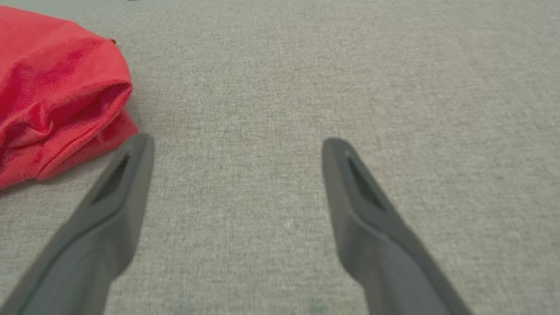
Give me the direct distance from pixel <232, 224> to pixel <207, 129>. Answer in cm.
6.0 centimetres.
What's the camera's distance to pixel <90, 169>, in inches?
7.9 inches.
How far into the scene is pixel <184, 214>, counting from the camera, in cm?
18.0 centimetres.
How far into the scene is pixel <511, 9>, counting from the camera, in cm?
29.1 centimetres.
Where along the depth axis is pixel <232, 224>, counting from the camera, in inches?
6.9 inches.
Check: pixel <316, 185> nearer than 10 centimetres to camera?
No.
